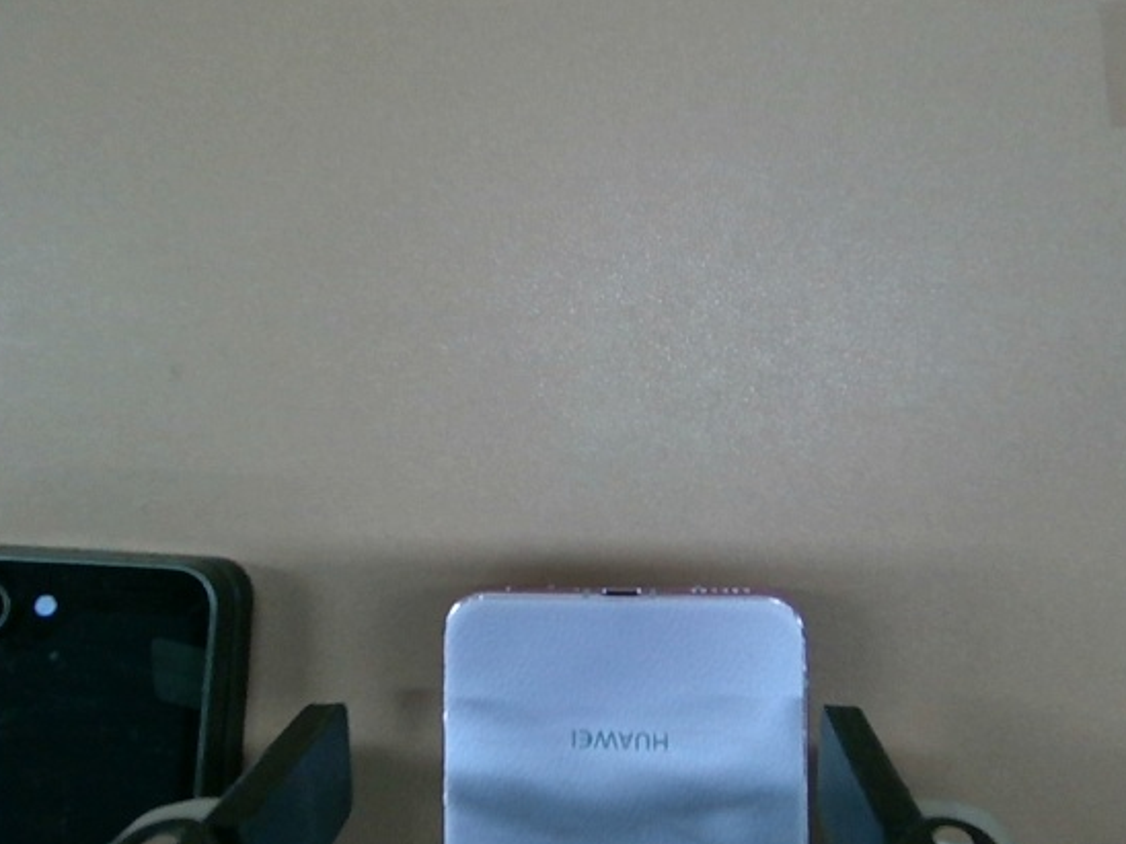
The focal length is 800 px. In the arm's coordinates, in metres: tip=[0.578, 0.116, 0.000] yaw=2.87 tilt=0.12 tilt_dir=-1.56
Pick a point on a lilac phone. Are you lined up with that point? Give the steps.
Lilac phone: pixel (625, 744)
Going straight down, the gripper lands at: (585, 724)
Error right in the picture ≈ 0.009 m
Error up in the picture ≈ 0.001 m
Picture right, in the arm's axes = (cos(yaw), sin(yaw)) = (cos(2.87), sin(2.87)) = (-0.963, 0.268)
Picture up, in the arm's axes = (-sin(yaw), cos(yaw)) = (-0.268, -0.963)
Move = error right × picture right + error up × picture up = 0.009 × (-0.963, 0.268) + 0.001 × (-0.268, -0.963) = (-0.009, 0.001) m
Target = tip + move = (0.578, 0.116) + (-0.009, 0.001) = (0.569, 0.117) m
Distance to move = √((-0.009)² + 0.001²) = 0.009 m
Lined up (within 0.02 m)? 0.009 < 0.02, so yes
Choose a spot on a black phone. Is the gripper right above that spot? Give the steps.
Black phone: pixel (95, 701)
Going straight down, the gripper lands at: (585, 724)
Error right in the picture ≈ -0.105 m
Error up in the picture ≈ 0.006 m
Picture right, in the arm's axes = (cos(yaw), sin(yaw)) = (cos(2.87), sin(2.87)) = (-0.963, 0.268)
Picture up, in the arm's axes = (-sin(yaw), cos(yaw)) = (-0.268, -0.963)
Move = error right × picture right + error up × picture up = -0.105 × (-0.963, 0.268) + 0.006 × (-0.268, -0.963) = (0.100, -0.034) m
Target = tip + move = (0.578, 0.116) + (0.100, -0.034) = (0.678, 0.082) m
Distance to move = √(0.100² + (-0.034)²) = 0.106 m
Lined up (within 0.02 m)? 0.106 ≥ 0.02, so no
